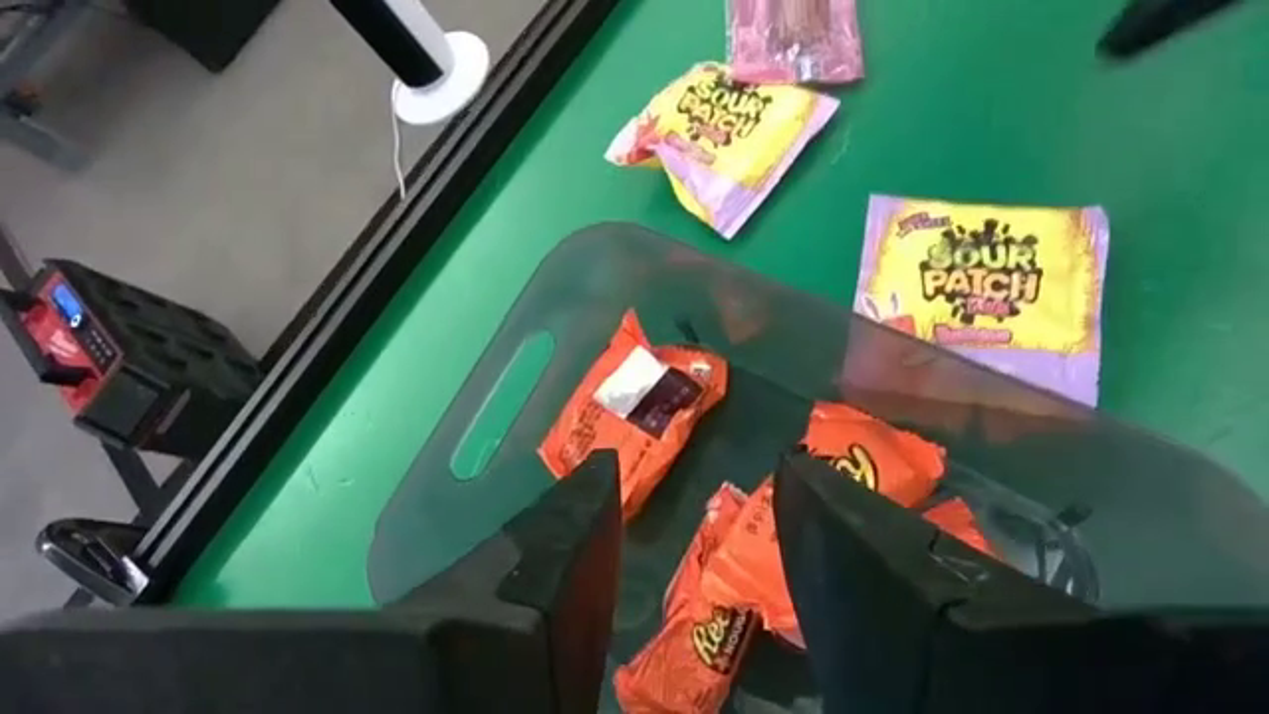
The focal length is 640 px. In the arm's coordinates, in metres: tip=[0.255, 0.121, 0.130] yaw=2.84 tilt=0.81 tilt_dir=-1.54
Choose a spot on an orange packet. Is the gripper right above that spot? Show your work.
Orange packet: at (649, 387)
Spot straight below the gripper: (794, 560)
Gap right in the image ~ -0.043 m
Gap up in the image ~ 0.059 m
Image right, in the arm's axes = (cos(yaw), sin(yaw)) = (cos(2.84), sin(2.84)) = (-0.955, 0.297)
Image up, in the arm's axes = (-sin(yaw), cos(yaw)) = (-0.297, -0.955)
Move = gap right * image right + gap up * image up = -0.043 * (-0.955, 0.297) + 0.059 * (-0.297, -0.955) = (0.024, -0.069) m
Goal = tip + move = (0.255, 0.121) + (0.024, -0.069) = (0.279, 0.052) m
Distance to move = sqrt(0.024**2 + (-0.069)**2) = 0.073 m
Lined up (within 0.02 m)? 0.073 >= 0.02, so no
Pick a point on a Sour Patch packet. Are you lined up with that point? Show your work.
Sour Patch packet: at (980, 274)
Spot straight below the gripper: (794, 560)
Gap right in the image ~ 0.077 m
Gap up in the image ~ 0.095 m
Image right, in the arm's axes = (cos(yaw), sin(yaw)) = (cos(2.84), sin(2.84)) = (-0.955, 0.297)
Image up, in the arm's axes = (-sin(yaw), cos(yaw)) = (-0.297, -0.955)
Move = gap right * image right + gap up * image up = 0.077 * (-0.955, 0.297) + 0.095 * (-0.297, -0.955) = (-0.102, -0.068) m
Goal = tip + move = (0.255, 0.121) + (-0.102, -0.068) = (0.153, 0.053) m
Distance to move = sqrt((-0.102)**2 + (-0.068)**2) = 0.123 m
Lined up (within 0.02 m)? 0.123 >= 0.02, so no
